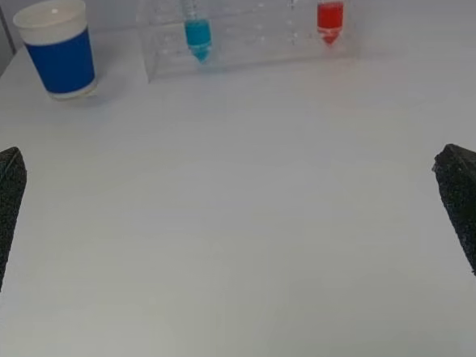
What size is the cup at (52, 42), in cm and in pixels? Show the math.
Real size ≈ 11.5 cm
Edge pixels: (47, 0), (61, 99)
Apparent size = √((61 − 47)² + (99 − 0)²) = 100 px
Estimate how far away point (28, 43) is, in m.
0.56
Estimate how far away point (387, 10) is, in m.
0.67
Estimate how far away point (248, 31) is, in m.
0.64
